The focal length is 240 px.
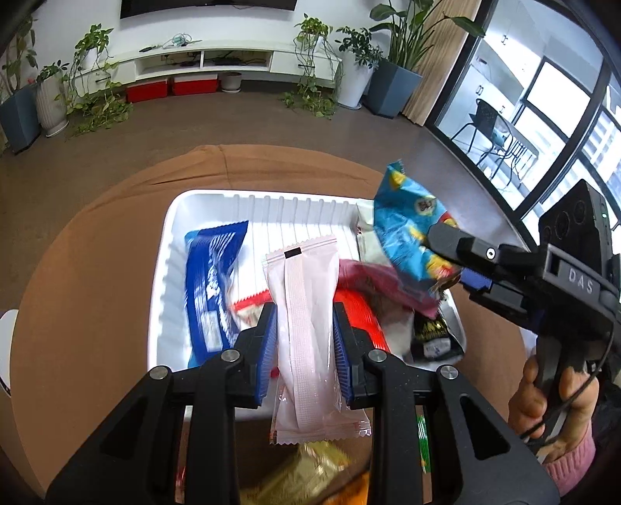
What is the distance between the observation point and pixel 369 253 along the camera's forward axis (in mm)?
258

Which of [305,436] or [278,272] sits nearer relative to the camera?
[305,436]

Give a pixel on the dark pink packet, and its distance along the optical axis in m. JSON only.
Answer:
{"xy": [382, 286], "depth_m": 0.194}

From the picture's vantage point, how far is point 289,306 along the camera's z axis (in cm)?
11.2

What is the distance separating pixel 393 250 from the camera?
14.0 centimetres

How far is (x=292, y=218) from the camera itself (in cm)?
27.5

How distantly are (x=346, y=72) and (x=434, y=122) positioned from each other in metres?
1.31

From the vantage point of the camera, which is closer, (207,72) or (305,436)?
(305,436)

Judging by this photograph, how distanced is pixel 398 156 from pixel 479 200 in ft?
2.96

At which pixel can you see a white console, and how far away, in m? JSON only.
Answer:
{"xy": [202, 62], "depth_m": 1.229}

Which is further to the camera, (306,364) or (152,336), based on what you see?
(152,336)

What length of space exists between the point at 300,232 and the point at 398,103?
233.9 centimetres

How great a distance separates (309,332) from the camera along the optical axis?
0.339 ft

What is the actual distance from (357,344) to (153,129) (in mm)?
1654

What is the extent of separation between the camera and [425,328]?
193 mm

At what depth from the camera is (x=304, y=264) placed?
0.12 m

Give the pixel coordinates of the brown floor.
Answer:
(97, 155)

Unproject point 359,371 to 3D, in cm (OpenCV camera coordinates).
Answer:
(1.9, 4.1, 7.1)

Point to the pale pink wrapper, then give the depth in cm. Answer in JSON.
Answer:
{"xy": [307, 334], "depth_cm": 10.3}

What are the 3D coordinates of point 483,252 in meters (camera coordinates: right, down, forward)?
(0.104, 0.002, 0.108)

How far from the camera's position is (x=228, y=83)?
1.49 m
